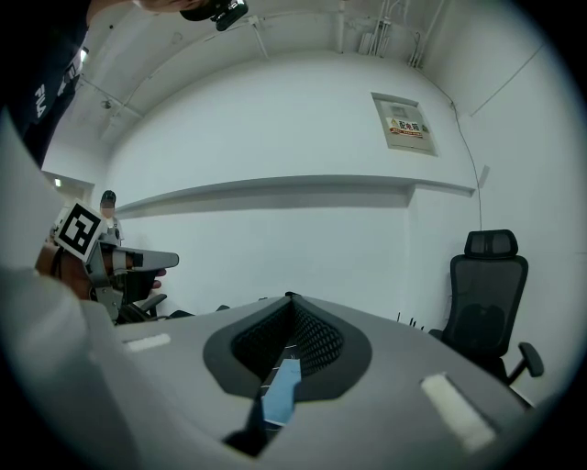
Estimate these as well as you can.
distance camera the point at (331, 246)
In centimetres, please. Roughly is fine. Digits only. 85
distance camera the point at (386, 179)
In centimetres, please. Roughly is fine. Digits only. 72
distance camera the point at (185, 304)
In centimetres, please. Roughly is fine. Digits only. 99
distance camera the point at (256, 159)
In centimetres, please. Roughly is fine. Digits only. 77
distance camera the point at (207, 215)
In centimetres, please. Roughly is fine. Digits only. 97
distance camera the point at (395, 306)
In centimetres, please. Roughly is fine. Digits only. 78
